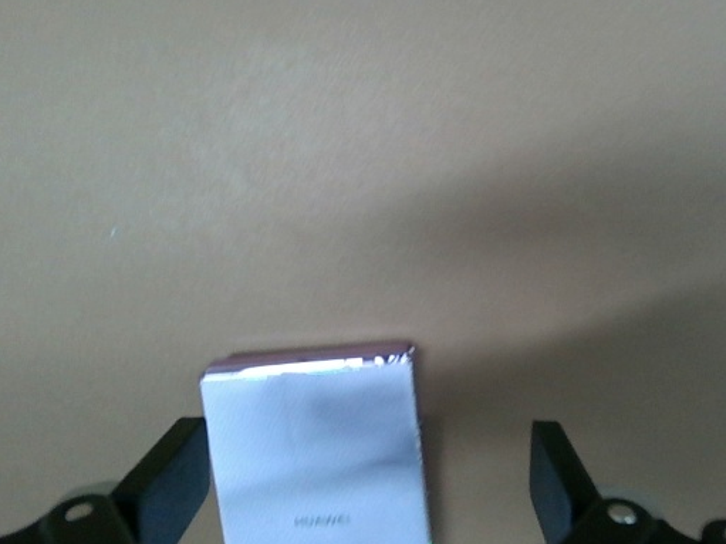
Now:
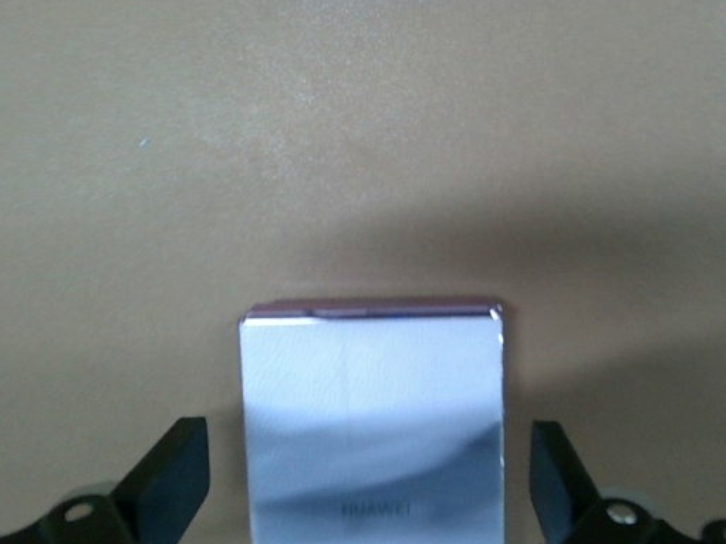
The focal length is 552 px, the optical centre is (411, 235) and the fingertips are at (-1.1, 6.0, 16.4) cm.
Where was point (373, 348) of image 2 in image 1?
[307, 392]
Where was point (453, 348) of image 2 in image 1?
[373, 389]
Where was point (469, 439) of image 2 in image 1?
[393, 460]
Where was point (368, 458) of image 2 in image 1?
[312, 480]
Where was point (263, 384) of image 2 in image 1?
[223, 426]
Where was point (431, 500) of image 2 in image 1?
[367, 512]
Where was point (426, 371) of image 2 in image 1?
[353, 408]
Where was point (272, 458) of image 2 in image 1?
[234, 485]
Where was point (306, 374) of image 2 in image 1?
[256, 416]
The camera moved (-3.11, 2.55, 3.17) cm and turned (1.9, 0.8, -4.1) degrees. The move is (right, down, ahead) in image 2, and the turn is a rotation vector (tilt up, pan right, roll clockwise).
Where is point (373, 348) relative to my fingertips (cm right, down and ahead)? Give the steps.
Same point in image 1: (307, 392)
Lens distortion: small
Without the rotation = (307, 392) rotated by (-1.9, -0.8, 4.1) degrees = (286, 404)
Disparity in x = 286 - 373 = -87 px
Pixels from centre = 286 - 411 = -125 px
Depth = (focal length × move right - pixels from centre × move ahead) / disparity = (552 × (-3.11) - (-125) × 3.17) / (-87) = (-1716.72 - (-396.25)) / (-87) = -1320.47 / (-87) = 15.2 cm
Right of the camera = (x - centre x) × depth / focal length = (373 - 411) × 15.2 / 552 = -1.0 cm
Down from the camera = (y - centre y) × depth / focal length = (348 - 235) × 15.2 / 552 = 3.1 cm
Offset = (right, down, depth) - fingertips = (-1.0, 3.1, 15.2) - (-1.1, 6.0, 16.4) = (0.1, -2.9, -1.2) cm
Is that point where the fingertips would close? no
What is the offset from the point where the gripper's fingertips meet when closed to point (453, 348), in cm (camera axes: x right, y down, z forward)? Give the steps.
Same point in image 1: (373, 389)
Lens distortion: small
Without the rotation = (373, 389) rotated by (-1.9, -0.8, 4.1) degrees = (353, 406)
Disparity in x = 353 - 453 = -100 px
Pixels from centre = 353 - 411 = -58 px
Depth = (focal length × move right - pixels from centre × move ahead) / disparity = (552 × (-3.11) - (-58) × 3.17) / (-100) = (-1716.72 - (-183.86)) / (-100) = -1532.86 / (-100) = 15.3 cm
Right of the camera = (x - centre x) × depth / focal length = (453 - 411) × 15.3 / 552 = 1.2 cm
Down from the camera = (y - centre y) × depth / focal length = (348 - 235) × 15.3 / 552 = 3.1 cm
Offset = (right, down, depth) - fingertips = (1.2, 3.1, 15.3) - (-1.1, 6.0, 16.4) = (2.3, -2.9, -1.1) cm
Is that point where the fingertips would close? no
